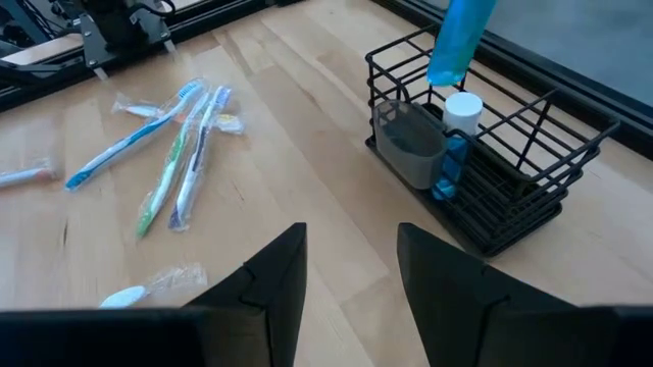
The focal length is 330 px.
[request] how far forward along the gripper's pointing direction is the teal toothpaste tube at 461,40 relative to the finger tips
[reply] 4.2 in from the fingertips.
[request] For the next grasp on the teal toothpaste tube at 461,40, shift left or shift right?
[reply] The teal toothpaste tube at 461,40? right.
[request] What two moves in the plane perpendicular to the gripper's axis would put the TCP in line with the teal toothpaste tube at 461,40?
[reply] The gripper should go 2.6 in to the right and 2.5 in up.
